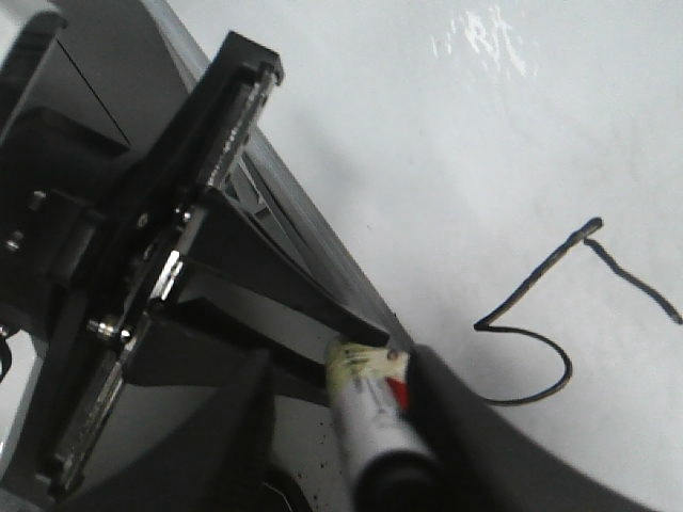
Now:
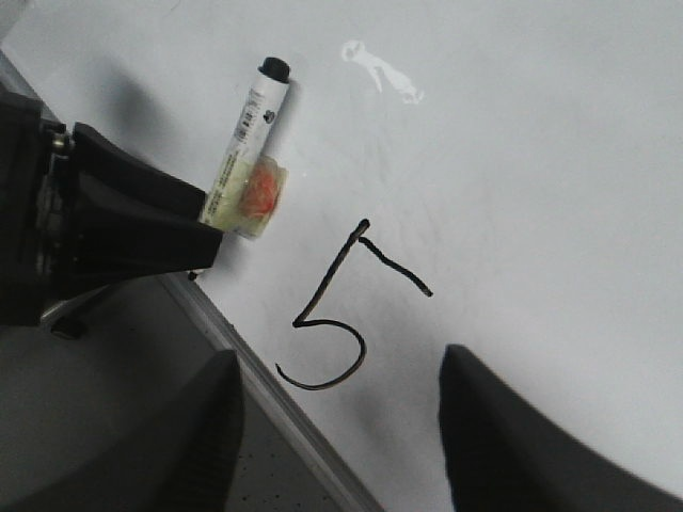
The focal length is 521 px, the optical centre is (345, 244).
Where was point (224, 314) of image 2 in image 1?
[387, 301]
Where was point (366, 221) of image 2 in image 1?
[598, 220]
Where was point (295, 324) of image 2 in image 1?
[476, 327]
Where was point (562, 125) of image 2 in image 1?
out of view
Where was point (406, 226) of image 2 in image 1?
[658, 233]
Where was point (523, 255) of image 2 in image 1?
out of view
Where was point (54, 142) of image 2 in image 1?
moved
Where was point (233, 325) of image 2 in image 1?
[395, 316]
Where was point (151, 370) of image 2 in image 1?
hidden
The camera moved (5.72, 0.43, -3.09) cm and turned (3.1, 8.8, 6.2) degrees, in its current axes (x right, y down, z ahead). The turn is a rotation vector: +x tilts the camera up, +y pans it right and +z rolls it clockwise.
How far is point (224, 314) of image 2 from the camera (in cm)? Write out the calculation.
Match in image 1: (387, 301)
Lens distortion: small
With the camera's turn undone = (387, 301) rotated by (-3.1, -8.8, -6.2) degrees = (314, 329)
Parallax in x = 314 - 224 = 90 px
Pixels from centre = 314 - 345 = -31 px
Depth = (focal length * move right - pixels from centre * move ahead) / parallax = (521 * 5.72 - (-31) * (-3.09)) / 90 = (2980.12 - 95.79) / 90 = 2884.33 / 90 = 32.0 cm
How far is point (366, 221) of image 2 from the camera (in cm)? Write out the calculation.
Match in image 1: (598, 220)
Lens distortion: small
With the camera's turn undone = (598, 220) rotated by (-3.1, -8.8, -6.2) degrees = (503, 227)
Parallax in x = 503 - 366 = 137 px
Pixels from centre = 503 - 345 = 158 px
Depth = (focal length * move right - pixels from centre * move ahead) / parallax = (521 * 5.72 - 158 * (-3.09)) / 137 = (2980.12 - (-488.22)) / 137 = 3468.34 / 137 = 25.3 cm
